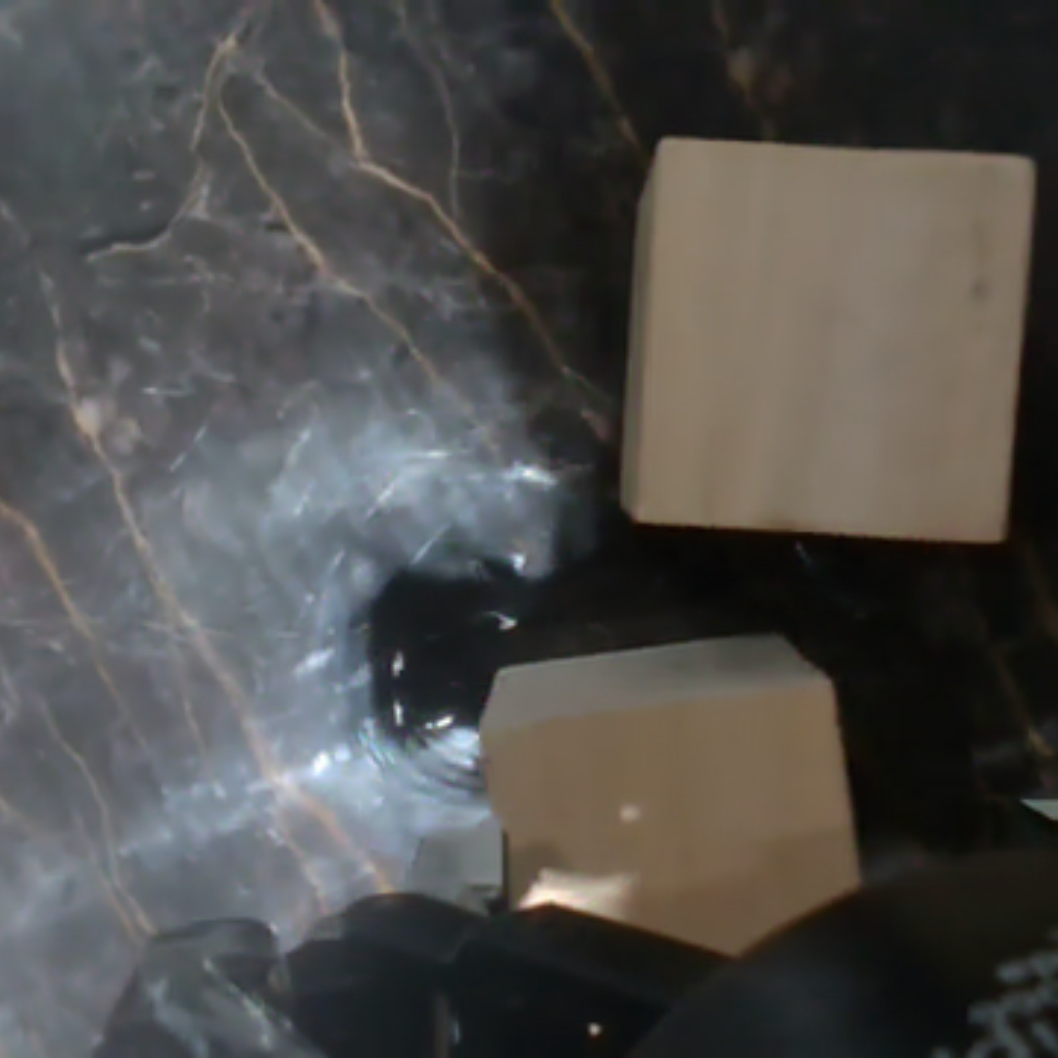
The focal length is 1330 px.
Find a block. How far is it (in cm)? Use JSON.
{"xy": [833, 263], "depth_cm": 20.8}
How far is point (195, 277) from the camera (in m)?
0.266
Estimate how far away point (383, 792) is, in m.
0.272
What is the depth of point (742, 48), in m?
0.263
